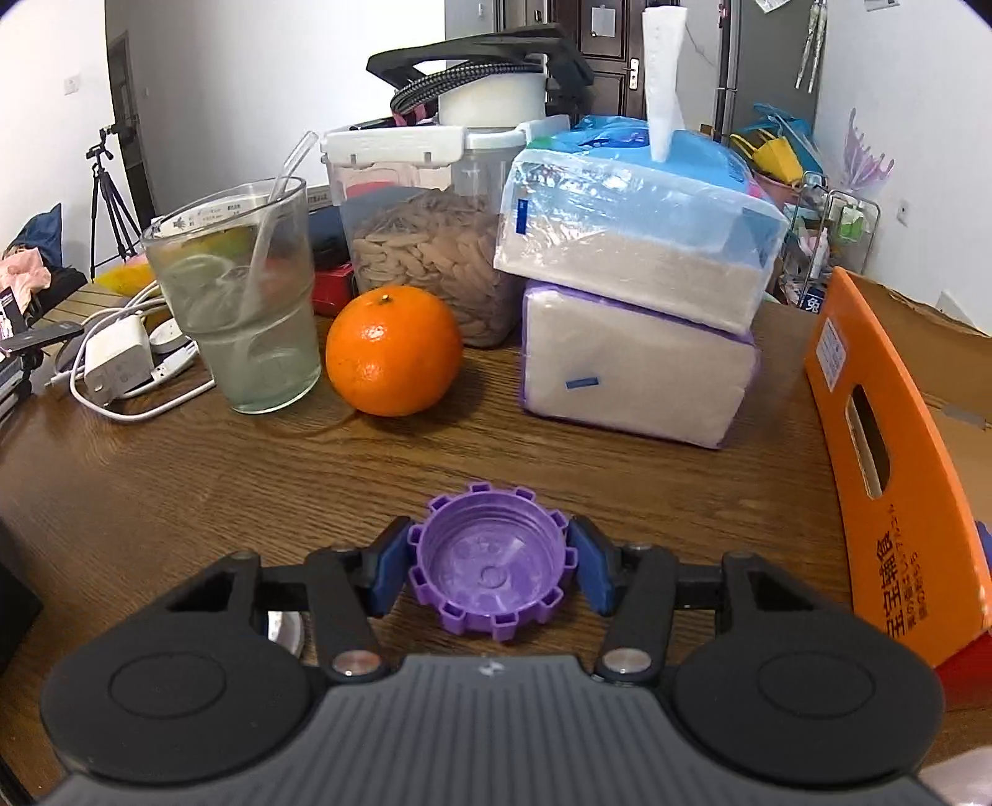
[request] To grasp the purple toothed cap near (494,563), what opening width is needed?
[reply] Approximately 49 mm.
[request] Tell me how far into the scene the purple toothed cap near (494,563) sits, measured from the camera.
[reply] Approximately 147 mm.
